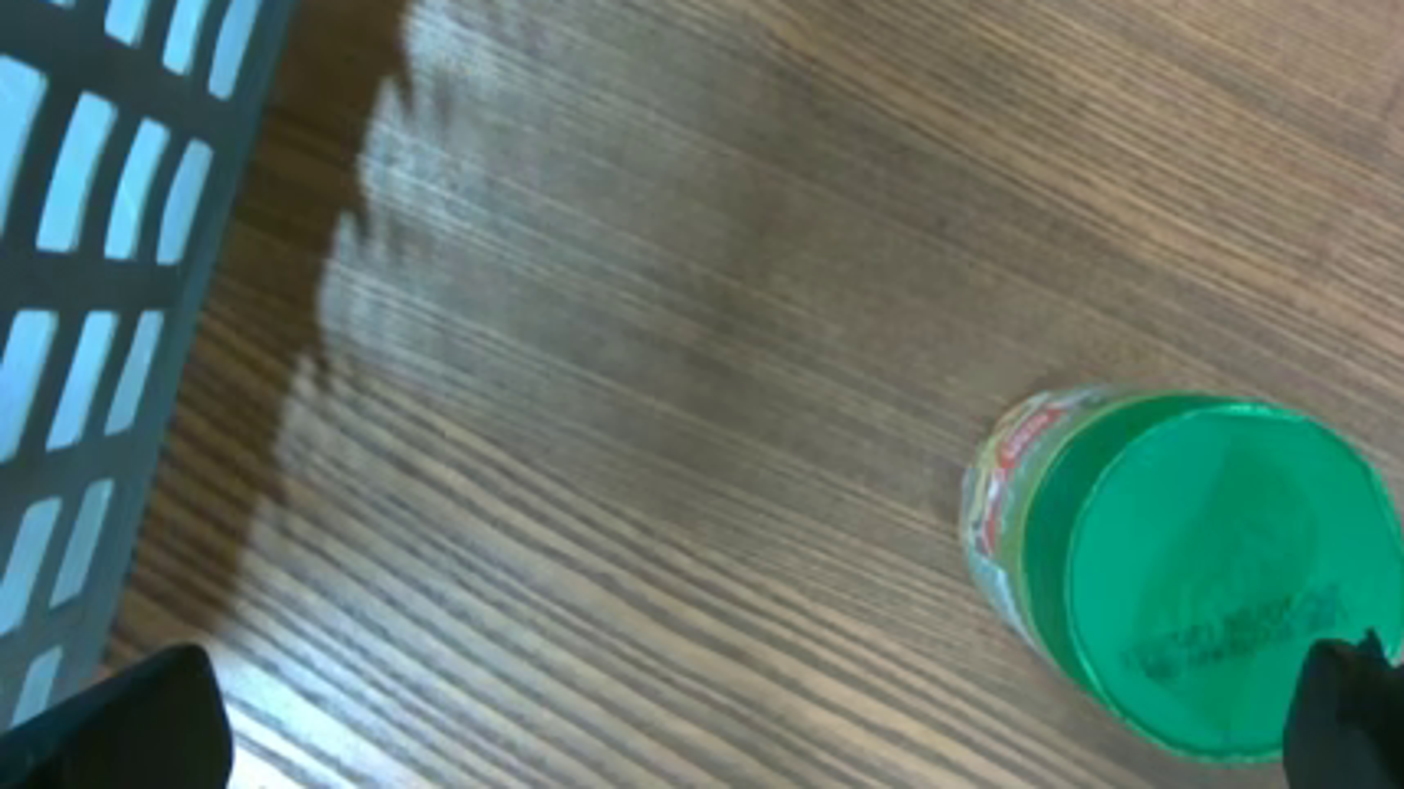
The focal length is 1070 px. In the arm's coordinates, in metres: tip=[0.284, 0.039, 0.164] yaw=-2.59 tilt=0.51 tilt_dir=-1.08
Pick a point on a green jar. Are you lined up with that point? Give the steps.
Green jar: at (1186, 541)
Going straight down, the gripper lands at: (732, 494)
Error right in the picture ≈ 0.082 m
Error up in the picture ≈ 0.001 m
Picture right, in the arm's axes = (cos(yaw), sin(yaw)) = (cos(-2.59), sin(-2.59)) = (-0.852, -0.524)
Picture up, in the arm's axes = (-sin(yaw), cos(yaw)) = (0.524, -0.852)
Move = error right × picture right + error up × picture up = 0.082 × (-0.852, -0.524) + 0.001 × (0.524, -0.852) = (-0.069, -0.044) m
Target = tip + move = (0.284, 0.039) + (-0.069, -0.044) = (0.215, -0.005) m
Length of the move = √((-0.069)² + (-0.044)²) = 0.082 m
Lined up (within 0.02 m)? 0.082 ≥ 0.02, so no
